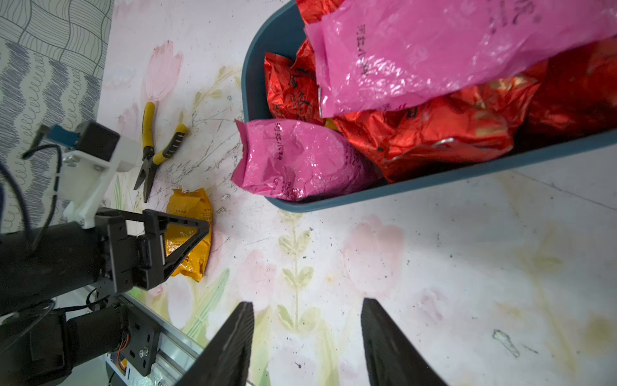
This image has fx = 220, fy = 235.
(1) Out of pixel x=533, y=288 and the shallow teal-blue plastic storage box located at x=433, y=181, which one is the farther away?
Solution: pixel x=533, y=288
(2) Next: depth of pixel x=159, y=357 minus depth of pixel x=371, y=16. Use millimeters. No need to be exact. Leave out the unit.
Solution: 209
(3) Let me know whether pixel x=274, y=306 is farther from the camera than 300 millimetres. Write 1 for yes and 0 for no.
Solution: 0
